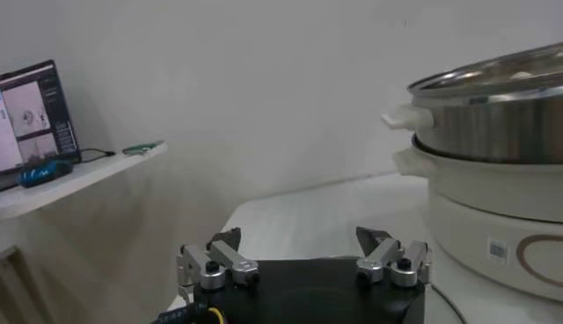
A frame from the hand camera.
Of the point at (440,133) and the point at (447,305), the point at (440,133) is higher.
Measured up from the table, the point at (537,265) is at 4.7 centimeters.
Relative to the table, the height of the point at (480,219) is 8.0 centimeters.
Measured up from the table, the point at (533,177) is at 13.1 centimeters.
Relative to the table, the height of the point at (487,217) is 8.3 centimeters.
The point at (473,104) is 19.7 centimeters above the table.
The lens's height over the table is 25.0 centimeters.
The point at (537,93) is 20.0 centimeters above the table.
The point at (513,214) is 9.2 centimeters above the table.
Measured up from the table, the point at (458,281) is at 0.0 centimeters.
